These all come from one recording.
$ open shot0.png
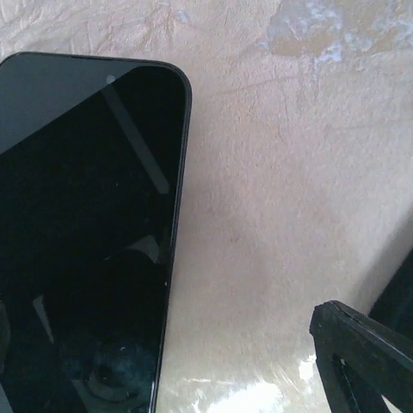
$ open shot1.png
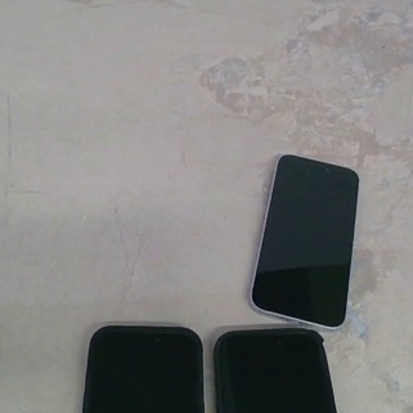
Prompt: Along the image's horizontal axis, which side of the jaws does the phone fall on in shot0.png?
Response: left

